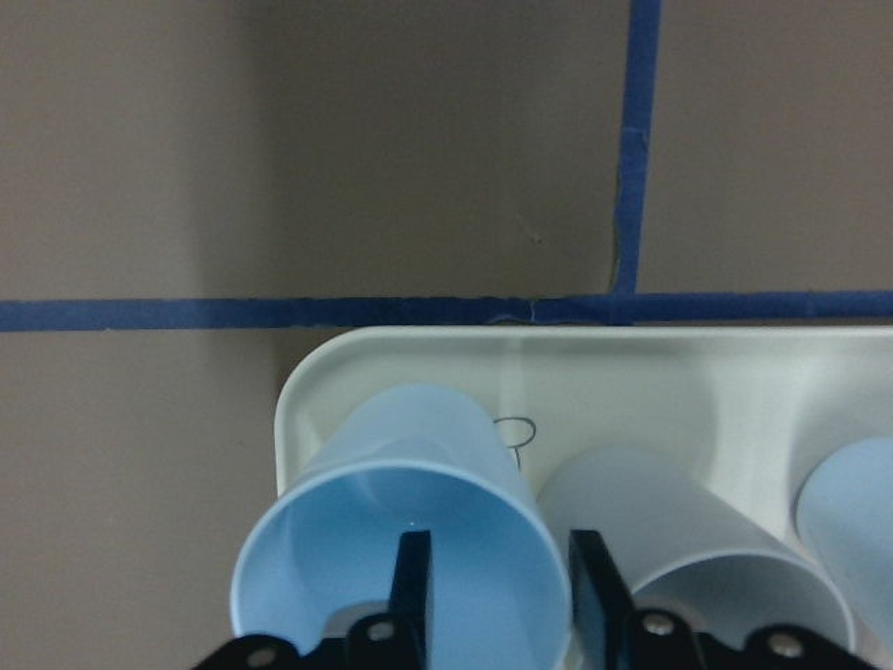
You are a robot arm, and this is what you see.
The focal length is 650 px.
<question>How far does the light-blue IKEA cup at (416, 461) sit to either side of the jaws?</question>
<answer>left: 2.0 centimeters</answer>
